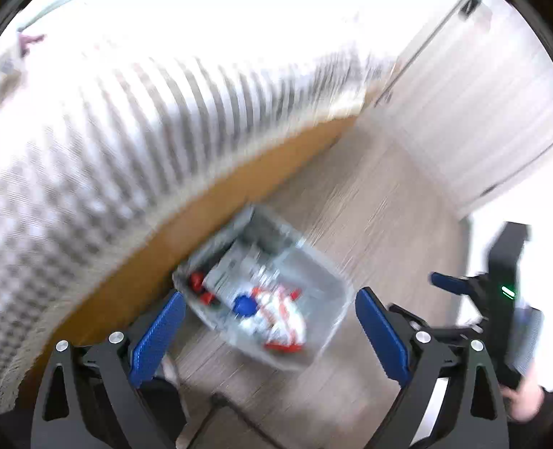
Q: Judging from the image, how far is the blue cap near (245, 306) from the red-and-white wrapper near (283, 319)? Give it in inches.
A: about 3.8 in
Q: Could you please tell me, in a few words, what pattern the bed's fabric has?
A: Grey and white checks
Q: please estimate depth for the grey sheet near (233, 265)
Give it in inches.
A: about 20.4 in
Q: Hey, which is nearer the camera, the grey-and-white patterned cover near (110, 139) or the surface at (256, 420)?
A: the grey-and-white patterned cover near (110, 139)
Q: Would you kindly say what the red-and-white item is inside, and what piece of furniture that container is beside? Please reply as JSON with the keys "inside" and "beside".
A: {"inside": "grey plastic bin", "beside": "bed"}
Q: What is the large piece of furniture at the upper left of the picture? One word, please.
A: Bed
